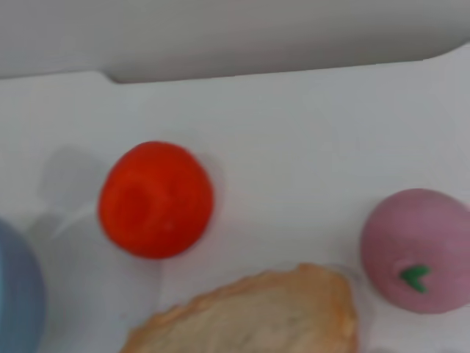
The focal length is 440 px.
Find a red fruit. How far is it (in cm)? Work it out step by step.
Location: (156, 199)
Endpoints: (128, 251), (186, 149)
Apparent span = sqrt((186 - 128)^2 + (251 - 149)^2) = 117 px
Physical span: about 8.5 cm
Depth = focal length * physical span / apparent span = 440 * 8.5 / 117 = 32.0 cm
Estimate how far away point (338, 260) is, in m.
0.280
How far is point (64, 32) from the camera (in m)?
0.461
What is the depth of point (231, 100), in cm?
39.7
